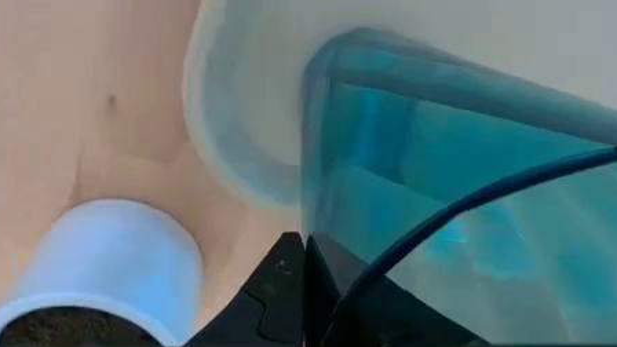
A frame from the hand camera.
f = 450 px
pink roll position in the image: Not in view
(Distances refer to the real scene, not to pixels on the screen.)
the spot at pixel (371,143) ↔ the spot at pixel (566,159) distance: 10 centimeters
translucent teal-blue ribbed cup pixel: (492,240)
